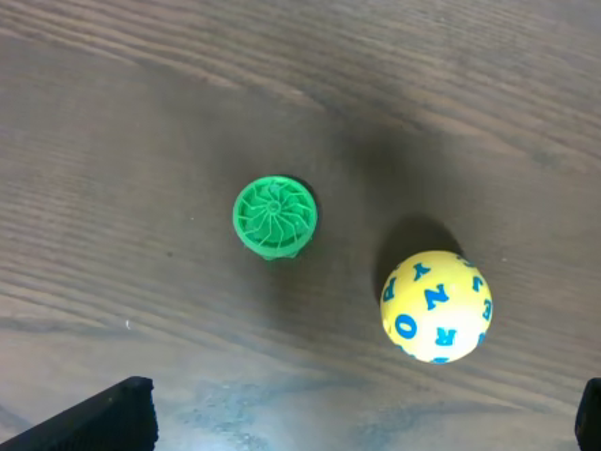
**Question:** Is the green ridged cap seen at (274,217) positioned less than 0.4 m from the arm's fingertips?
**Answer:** Yes.

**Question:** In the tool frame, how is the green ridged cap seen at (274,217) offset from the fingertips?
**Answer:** Left by 0.053 m; down by 0.033 m; forward by 0.183 m.

